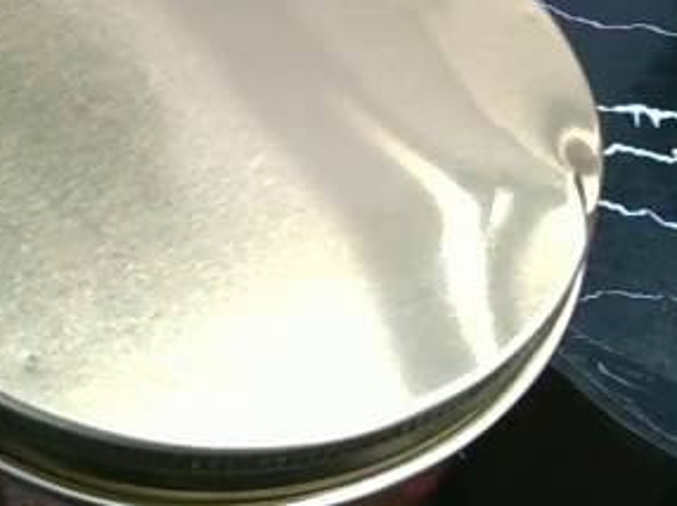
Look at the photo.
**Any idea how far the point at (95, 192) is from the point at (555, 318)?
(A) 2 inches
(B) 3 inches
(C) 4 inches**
(A) 2 inches

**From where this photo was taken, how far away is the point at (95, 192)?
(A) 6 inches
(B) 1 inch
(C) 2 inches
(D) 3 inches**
(D) 3 inches

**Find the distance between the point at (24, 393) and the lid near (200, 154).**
1 inch.

